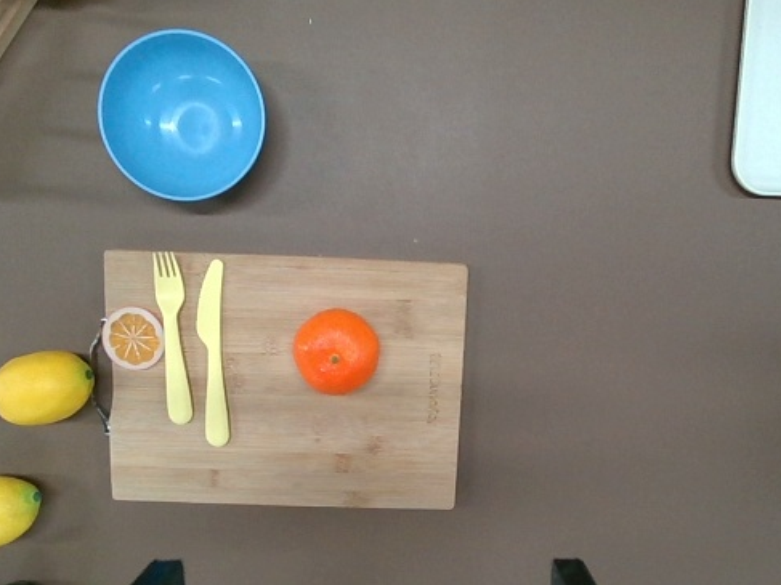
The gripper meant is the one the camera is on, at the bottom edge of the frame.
<question>To grab the yellow knife near (209, 303), do I steer left or right?
A. left
B. right</question>
<answer>A</answer>
<question>Are the gripper fingertips closer than 22 cm to the cutting board near (369, 447)?
A. No
B. Yes</question>
<answer>A</answer>
<question>In this picture, how far from the camera is the yellow knife near (209, 303)?
A. 56.4 cm
B. 12.4 cm
C. 120.5 cm
D. 26.4 cm</question>
<answer>A</answer>
<question>What direction, left or right, puts the gripper in line with the orange near (334, 343)?
A. right
B. left</question>
<answer>B</answer>
<question>Determine the axial distance between the fingertips and the orange near (334, 343).
A. 69.1 cm
B. 36.1 cm</question>
<answer>B</answer>
<question>Measure how far the orange near (334, 343) sits above or below the gripper's centerline in the wrist view.
A. 2.7 cm up
B. 2.7 cm down</question>
<answer>A</answer>
<question>Which direction, up or down in its own view, must the hand go to point right at the yellow knife near (209, 303)?
A. up
B. down</question>
<answer>A</answer>
